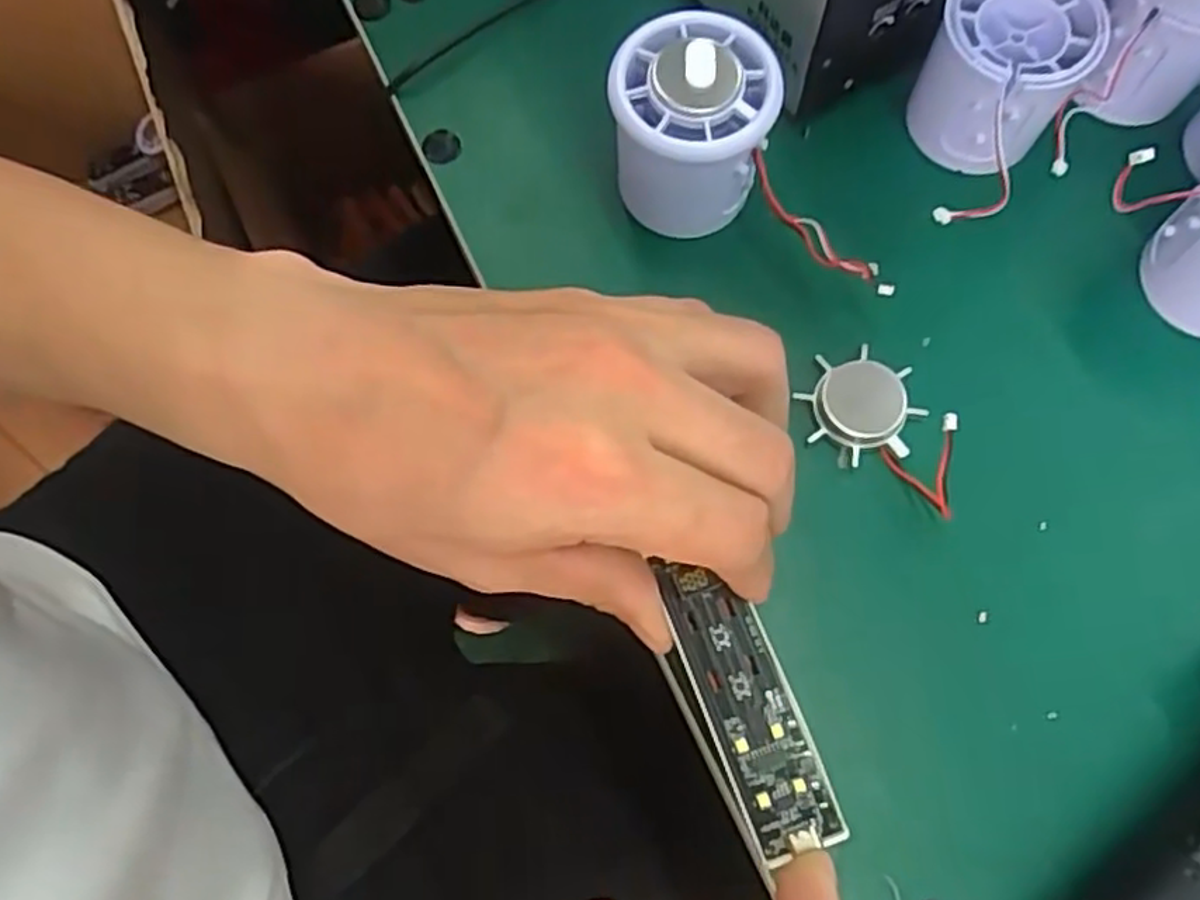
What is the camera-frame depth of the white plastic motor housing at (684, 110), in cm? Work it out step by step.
Edges: (691, 9), (691, 240)
True size across the view ≈ 8.1 cm
Size in pixels = 240 − 9 = 231 px
Focal length ≈ 870 px
Distance = focal length × true size ÷ size in pixels = 870 × 8.1 ÷ 231 = 30.5 cm
